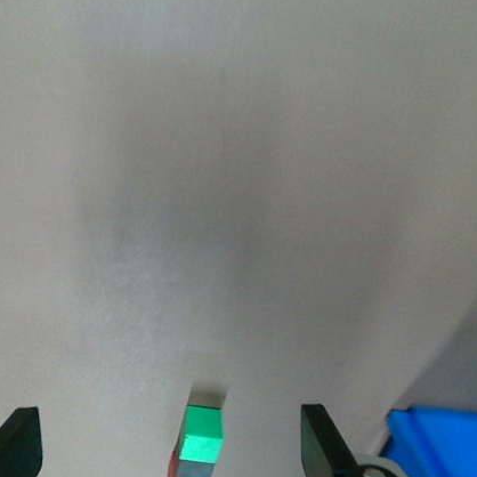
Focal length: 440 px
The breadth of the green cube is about 1.5 inches.
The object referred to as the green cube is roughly 2.2 inches long.
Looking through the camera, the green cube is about 16.5 inches away.
